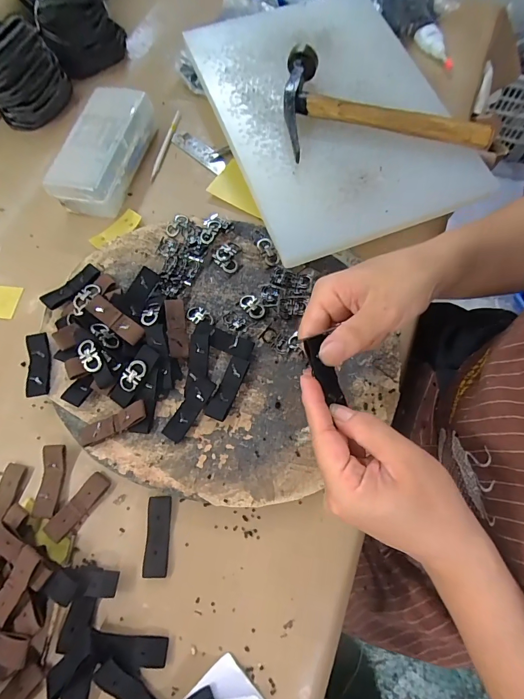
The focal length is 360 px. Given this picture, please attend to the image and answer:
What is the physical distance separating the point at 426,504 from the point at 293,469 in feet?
0.451

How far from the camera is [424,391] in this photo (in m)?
0.378

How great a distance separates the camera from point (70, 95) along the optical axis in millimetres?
540

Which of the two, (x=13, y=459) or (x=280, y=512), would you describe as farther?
(x=13, y=459)

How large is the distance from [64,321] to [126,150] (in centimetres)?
22.7

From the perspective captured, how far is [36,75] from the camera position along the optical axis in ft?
1.635

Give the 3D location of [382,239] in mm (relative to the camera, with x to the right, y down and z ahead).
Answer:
(136, -122, 399)

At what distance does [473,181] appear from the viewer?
40.1 centimetres

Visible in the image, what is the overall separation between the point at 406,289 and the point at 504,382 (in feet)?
0.332

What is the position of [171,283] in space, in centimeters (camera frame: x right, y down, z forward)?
(-9.5, -6.8, 38.9)

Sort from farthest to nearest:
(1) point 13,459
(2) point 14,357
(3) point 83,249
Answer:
(3) point 83,249, (2) point 14,357, (1) point 13,459

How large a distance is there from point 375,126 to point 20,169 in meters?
0.459

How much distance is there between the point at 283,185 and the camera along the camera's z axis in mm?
398

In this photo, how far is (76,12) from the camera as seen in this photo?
0.529 m

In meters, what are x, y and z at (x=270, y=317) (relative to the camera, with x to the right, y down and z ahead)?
(0.010, -0.031, 0.366)

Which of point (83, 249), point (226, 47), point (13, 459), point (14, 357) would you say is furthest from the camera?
point (226, 47)

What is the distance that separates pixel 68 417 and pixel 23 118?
0.430 metres

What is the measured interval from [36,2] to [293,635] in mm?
827

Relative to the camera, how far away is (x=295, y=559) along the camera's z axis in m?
0.297

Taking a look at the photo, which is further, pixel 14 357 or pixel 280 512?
pixel 14 357

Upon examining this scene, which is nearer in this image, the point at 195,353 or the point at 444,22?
the point at 195,353

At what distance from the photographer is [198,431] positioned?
1.082ft

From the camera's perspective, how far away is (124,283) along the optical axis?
0.399 meters
